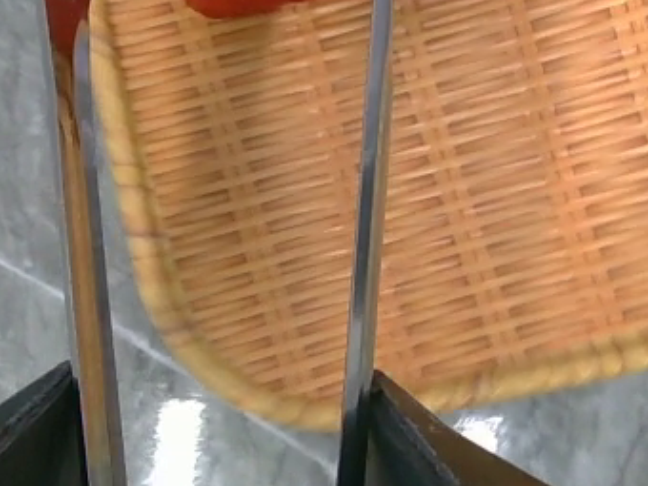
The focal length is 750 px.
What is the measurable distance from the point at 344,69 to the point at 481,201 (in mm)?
59

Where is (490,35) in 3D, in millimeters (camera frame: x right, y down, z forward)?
(51, -64, 242)

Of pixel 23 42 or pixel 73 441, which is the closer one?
pixel 73 441

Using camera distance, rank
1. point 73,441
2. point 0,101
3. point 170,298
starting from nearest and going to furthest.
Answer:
1. point 73,441
2. point 170,298
3. point 0,101

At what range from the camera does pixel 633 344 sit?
0.754ft

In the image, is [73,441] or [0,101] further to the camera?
[0,101]

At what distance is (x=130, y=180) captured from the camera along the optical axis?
0.22 meters

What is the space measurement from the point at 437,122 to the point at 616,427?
0.384 ft

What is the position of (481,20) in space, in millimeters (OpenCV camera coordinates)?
(48, -69, 242)

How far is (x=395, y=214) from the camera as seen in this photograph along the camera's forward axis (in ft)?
0.78

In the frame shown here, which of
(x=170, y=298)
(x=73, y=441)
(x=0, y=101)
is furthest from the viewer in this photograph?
(x=0, y=101)

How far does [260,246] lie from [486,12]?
0.10 metres

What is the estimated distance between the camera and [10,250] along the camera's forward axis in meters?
0.24

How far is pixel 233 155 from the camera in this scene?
232mm

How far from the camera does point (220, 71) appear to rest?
23.2 cm

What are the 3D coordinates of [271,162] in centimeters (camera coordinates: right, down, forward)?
(-1.7, -2.5, 23.5)

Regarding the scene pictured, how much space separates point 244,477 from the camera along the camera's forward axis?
24.6 cm

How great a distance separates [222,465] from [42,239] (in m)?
0.10

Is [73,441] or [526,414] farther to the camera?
[526,414]

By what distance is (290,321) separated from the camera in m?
0.23

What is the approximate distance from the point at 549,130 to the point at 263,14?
9.5cm

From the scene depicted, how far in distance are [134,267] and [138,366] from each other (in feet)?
0.14

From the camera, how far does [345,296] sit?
23.4 centimetres
